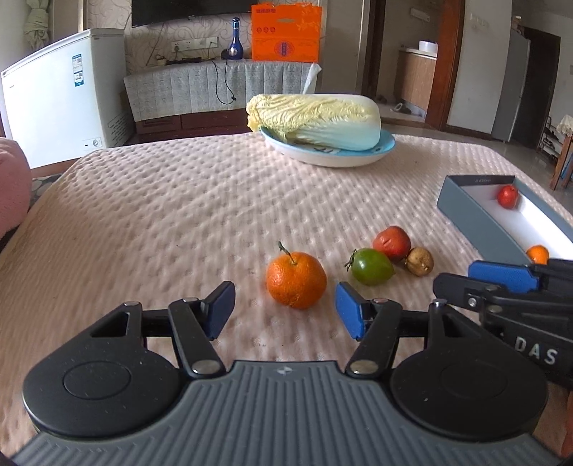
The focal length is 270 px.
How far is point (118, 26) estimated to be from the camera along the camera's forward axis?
1.262 meters

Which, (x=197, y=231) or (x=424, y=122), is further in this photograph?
(x=424, y=122)

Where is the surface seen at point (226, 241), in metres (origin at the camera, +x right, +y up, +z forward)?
(-0.051, -0.014, 0.227)

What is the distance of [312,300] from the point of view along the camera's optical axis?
17.0cm

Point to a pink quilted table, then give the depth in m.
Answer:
[178,200], 0.271 m

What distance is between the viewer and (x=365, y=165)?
1.106 feet

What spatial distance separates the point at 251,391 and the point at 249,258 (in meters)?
0.163

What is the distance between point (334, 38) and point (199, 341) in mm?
2147

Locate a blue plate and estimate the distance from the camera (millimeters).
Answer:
[332,157], 313 millimeters

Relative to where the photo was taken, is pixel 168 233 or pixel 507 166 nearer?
pixel 168 233

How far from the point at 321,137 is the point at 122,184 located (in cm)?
27.7

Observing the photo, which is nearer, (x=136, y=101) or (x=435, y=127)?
(x=136, y=101)

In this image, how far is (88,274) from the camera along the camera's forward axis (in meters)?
0.181

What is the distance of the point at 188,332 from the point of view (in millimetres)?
74

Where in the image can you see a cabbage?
[315, 119]

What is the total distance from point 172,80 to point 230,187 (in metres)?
1.473

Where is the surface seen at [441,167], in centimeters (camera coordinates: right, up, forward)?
(25.8, 9.5, 38.2)

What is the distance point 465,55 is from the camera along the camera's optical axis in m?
1.744

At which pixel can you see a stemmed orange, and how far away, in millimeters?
(297, 280), 165 millimeters

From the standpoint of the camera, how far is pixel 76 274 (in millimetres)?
178

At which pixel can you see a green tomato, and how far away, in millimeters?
(371, 267), 184 millimeters

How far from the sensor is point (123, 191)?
0.924 ft
